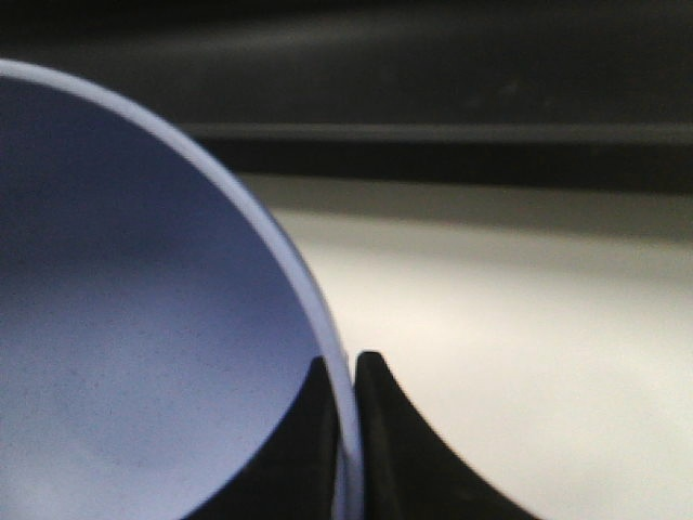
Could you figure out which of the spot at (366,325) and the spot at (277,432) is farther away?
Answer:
spot at (366,325)
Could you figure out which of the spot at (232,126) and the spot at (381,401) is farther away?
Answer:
spot at (232,126)
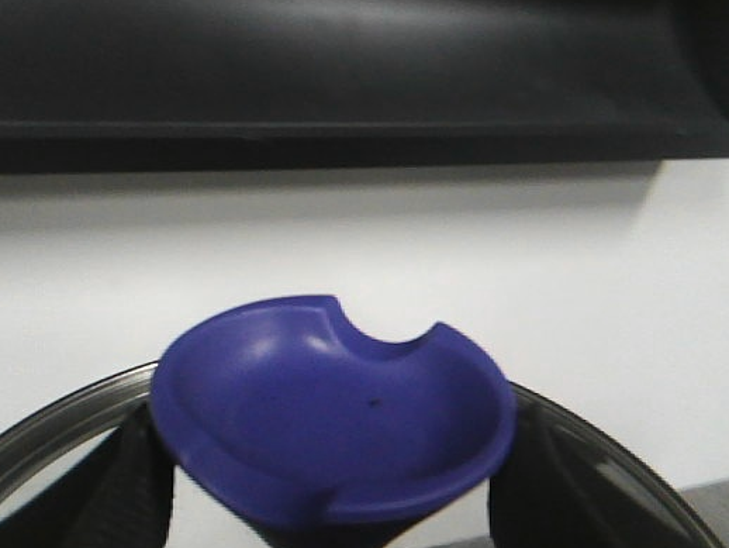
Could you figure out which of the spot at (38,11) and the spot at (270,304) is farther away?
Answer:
spot at (38,11)
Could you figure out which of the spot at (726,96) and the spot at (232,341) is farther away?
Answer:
spot at (726,96)
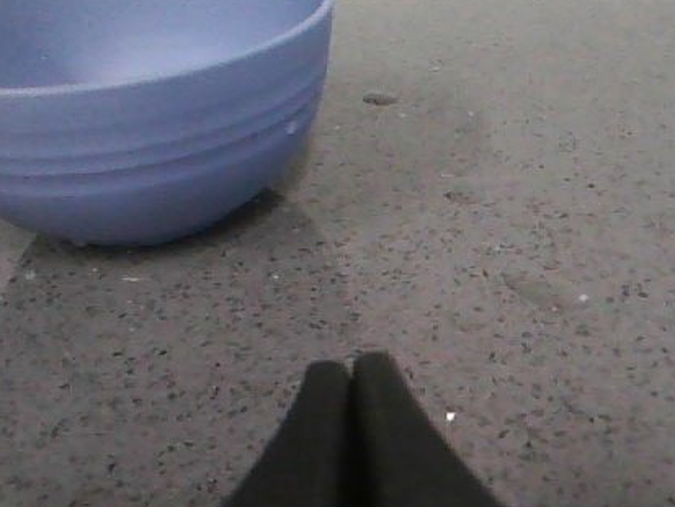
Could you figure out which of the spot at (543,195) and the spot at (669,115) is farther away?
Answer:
spot at (669,115)
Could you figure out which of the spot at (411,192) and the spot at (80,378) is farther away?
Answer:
spot at (411,192)
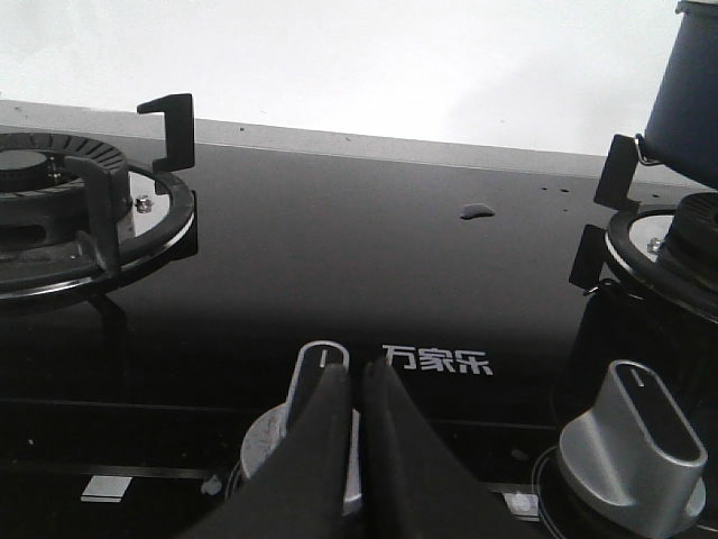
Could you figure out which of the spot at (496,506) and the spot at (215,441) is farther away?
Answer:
spot at (215,441)
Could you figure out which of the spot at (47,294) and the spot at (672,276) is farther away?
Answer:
spot at (672,276)
